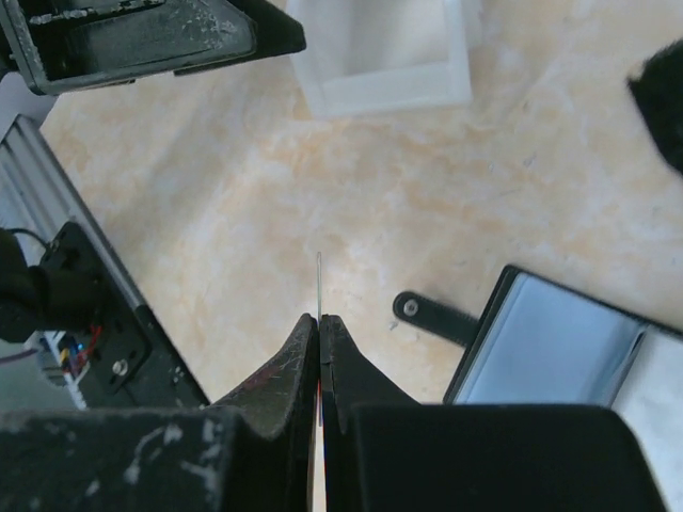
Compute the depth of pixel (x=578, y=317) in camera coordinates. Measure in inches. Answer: roughly 11 inches
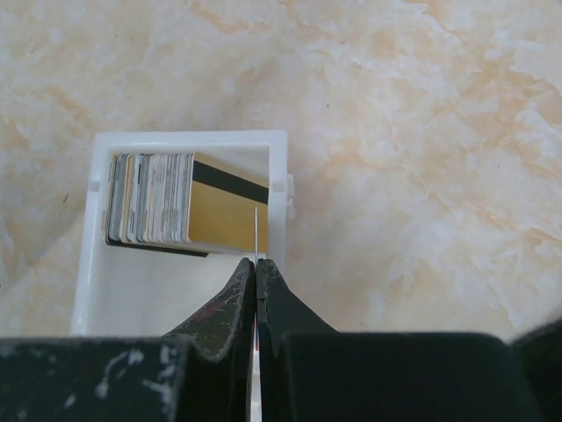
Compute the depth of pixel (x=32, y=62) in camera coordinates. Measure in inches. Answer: roughly 13 inches
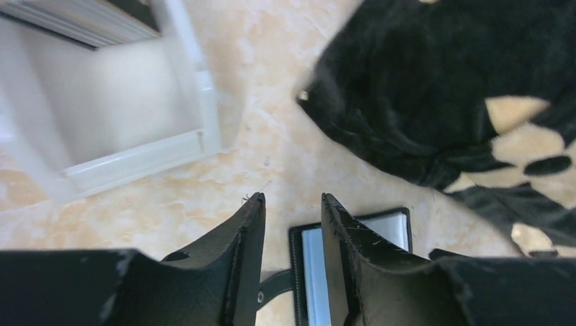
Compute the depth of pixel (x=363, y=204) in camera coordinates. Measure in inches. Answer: roughly 13 inches
